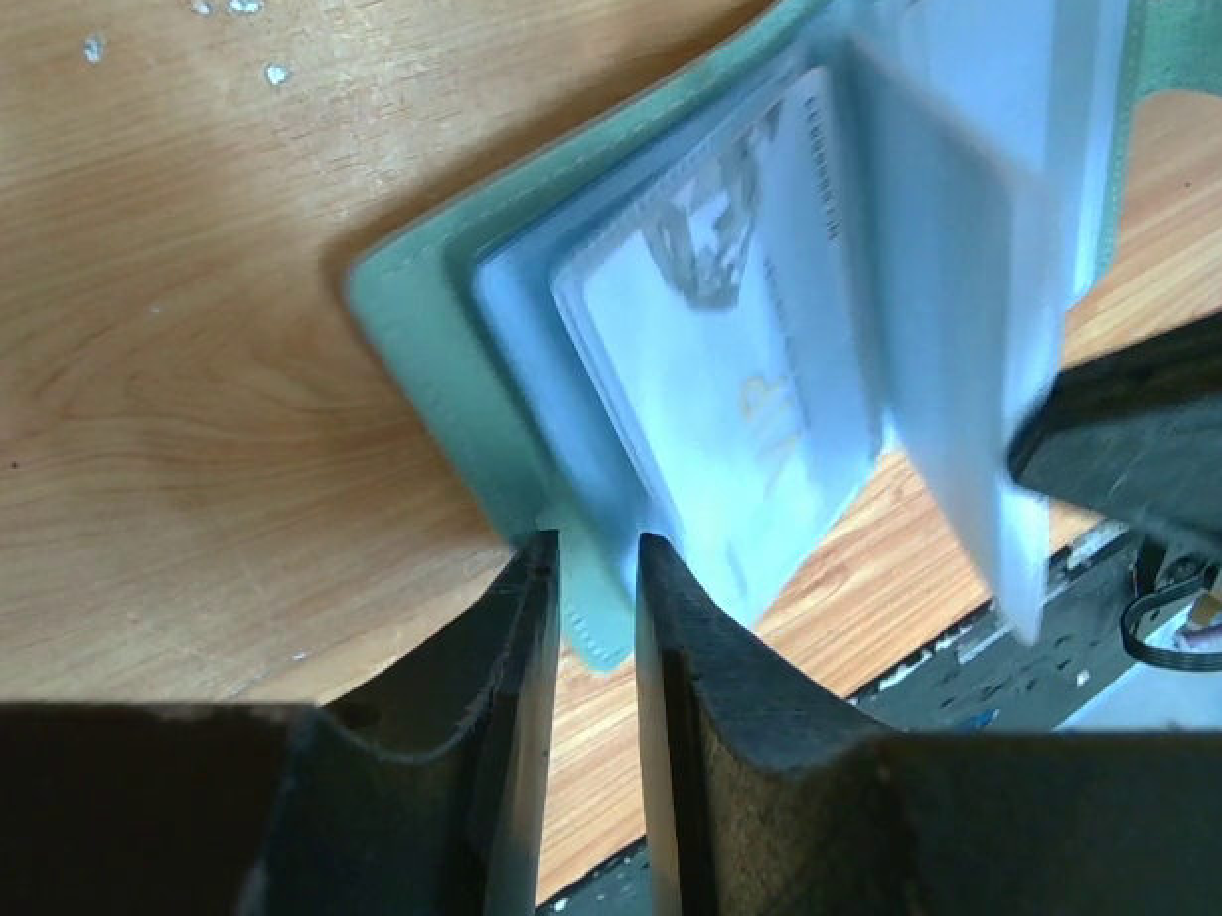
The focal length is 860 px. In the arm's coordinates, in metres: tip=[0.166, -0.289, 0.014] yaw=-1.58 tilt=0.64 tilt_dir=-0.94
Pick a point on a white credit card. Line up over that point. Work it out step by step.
White credit card: at (708, 299)
Going straight down, the gripper lands at: (595, 548)
Offset right in the picture ≈ 0.018 m
Offset up in the picture ≈ 0.044 m
Picture right, in the arm's axes = (cos(yaw), sin(yaw)) = (cos(-1.58), sin(-1.58)) = (-0.009, -1.000)
Picture up, in the arm's axes = (-sin(yaw), cos(yaw)) = (1.000, -0.009)
Move = offset right × picture right + offset up × picture up = 0.018 × (-0.009, -1.000) + 0.044 × (1.000, -0.009) = (0.044, -0.018) m
Goal = tip + move = (0.166, -0.289) + (0.044, -0.018) = (0.210, -0.307) m
Distance to move = √(0.044² + (-0.018)²) = 0.048 m
Lined up before the move (within 0.02 m)? 0.048 ≥ 0.02, so no
